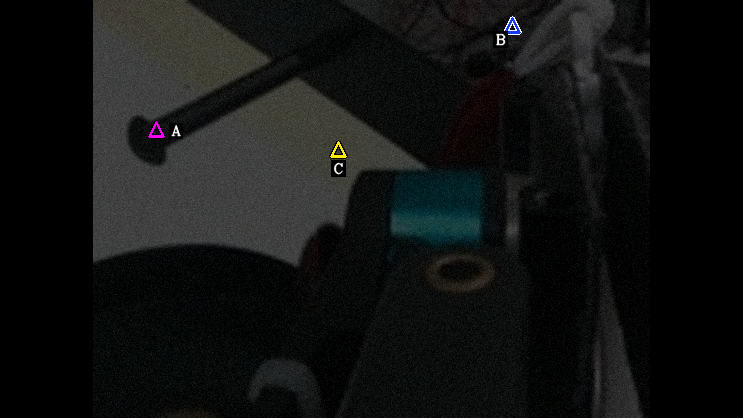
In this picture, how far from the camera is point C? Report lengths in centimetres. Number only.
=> 42.1
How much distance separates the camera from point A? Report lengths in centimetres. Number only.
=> 14.2
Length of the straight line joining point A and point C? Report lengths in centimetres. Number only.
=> 28.0
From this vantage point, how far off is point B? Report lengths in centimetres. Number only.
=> 154.5
